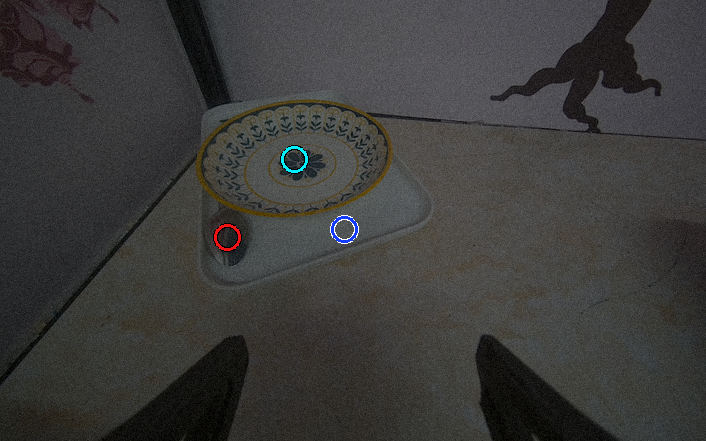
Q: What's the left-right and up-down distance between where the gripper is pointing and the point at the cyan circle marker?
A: 7.1cm to the left, 0.8cm up
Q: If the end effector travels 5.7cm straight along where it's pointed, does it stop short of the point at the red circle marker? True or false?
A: true
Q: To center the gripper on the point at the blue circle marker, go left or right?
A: left
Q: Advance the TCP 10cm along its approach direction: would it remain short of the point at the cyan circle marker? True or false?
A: true
